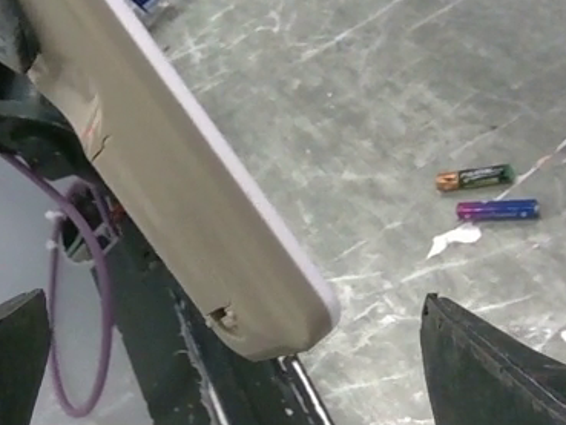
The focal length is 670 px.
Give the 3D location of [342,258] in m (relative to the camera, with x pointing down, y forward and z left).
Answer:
(0.029, 0.425, -0.037)

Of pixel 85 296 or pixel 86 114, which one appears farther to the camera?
pixel 85 296

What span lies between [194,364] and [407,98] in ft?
0.753

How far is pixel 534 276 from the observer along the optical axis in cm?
35.4

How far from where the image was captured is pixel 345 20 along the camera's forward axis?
497 mm

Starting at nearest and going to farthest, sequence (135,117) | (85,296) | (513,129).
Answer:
1. (135,117)
2. (513,129)
3. (85,296)

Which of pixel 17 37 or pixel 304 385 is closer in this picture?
pixel 17 37

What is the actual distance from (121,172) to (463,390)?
0.342 ft

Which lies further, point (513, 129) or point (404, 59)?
point (404, 59)

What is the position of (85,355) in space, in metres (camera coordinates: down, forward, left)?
(0.114, 0.525, 0.159)

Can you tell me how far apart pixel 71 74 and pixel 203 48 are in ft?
1.386

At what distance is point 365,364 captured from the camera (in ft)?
1.280

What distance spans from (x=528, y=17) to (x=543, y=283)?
167mm

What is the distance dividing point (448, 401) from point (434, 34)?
1.188ft

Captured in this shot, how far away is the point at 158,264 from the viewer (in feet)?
1.673

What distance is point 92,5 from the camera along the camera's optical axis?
16.5 centimetres

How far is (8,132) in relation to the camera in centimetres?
45.3

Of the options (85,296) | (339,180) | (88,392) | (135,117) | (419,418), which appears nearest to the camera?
(135,117)

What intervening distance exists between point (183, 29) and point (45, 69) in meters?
0.450

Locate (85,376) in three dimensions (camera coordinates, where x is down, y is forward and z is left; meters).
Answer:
(0.129, 0.516, 0.157)

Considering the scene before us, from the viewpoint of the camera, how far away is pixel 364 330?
399 mm

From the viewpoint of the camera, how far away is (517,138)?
0.387 m

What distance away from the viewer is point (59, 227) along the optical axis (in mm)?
596
